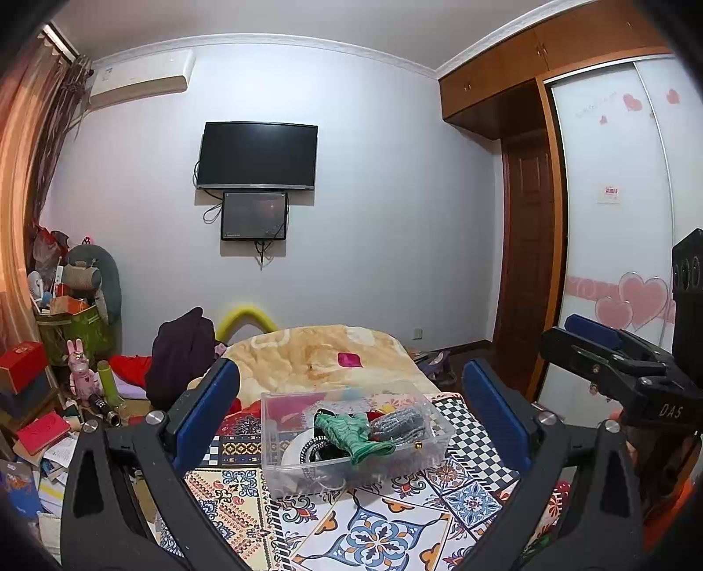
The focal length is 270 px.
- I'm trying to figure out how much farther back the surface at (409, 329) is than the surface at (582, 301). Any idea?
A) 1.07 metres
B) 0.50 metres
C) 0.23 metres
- A)
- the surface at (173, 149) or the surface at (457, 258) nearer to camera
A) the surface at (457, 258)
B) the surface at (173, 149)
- B)
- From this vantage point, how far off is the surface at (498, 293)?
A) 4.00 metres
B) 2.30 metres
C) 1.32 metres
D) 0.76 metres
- B)
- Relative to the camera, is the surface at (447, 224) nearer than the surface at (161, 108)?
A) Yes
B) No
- B)
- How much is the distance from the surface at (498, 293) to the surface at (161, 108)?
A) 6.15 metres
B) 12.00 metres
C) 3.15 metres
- C)
